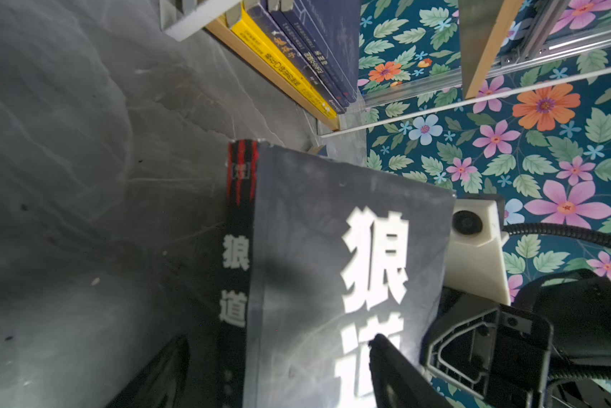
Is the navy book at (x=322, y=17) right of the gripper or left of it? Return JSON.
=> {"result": "right"}
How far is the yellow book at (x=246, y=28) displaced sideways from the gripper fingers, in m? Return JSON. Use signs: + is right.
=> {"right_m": -0.021}
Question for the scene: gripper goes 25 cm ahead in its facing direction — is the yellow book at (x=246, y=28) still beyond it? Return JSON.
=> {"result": false}
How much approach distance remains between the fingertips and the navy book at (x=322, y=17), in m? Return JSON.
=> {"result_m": 0.175}
